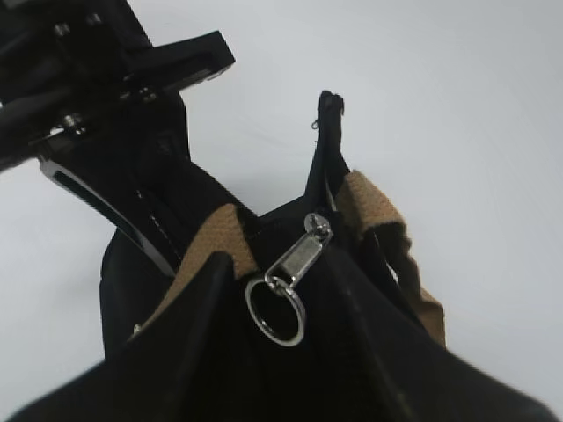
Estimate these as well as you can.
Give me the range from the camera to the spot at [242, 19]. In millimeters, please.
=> That's 459 millimeters.
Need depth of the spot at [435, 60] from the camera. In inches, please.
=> Somewhere near 18.5 inches.
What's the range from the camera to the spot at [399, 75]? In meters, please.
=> Looks like 0.450 meters.
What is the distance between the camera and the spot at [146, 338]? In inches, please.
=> Looks like 3.0 inches.
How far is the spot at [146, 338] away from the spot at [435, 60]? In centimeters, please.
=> Just about 46.9 centimeters.
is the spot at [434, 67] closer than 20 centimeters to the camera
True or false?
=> False.
